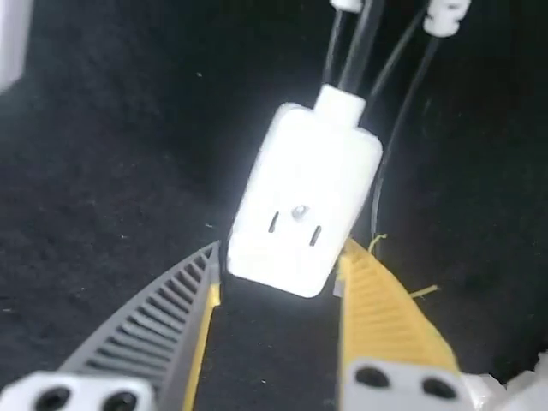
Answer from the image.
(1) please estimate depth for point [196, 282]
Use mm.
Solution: Approx. 107 mm.
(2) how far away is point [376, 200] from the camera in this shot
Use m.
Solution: Approx. 0.136 m.
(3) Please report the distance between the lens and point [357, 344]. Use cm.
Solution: Approx. 8.6 cm.
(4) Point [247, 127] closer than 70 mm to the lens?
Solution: Nope.
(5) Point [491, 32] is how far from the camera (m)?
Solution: Approx. 0.112 m.
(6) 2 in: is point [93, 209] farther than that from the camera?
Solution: Yep.
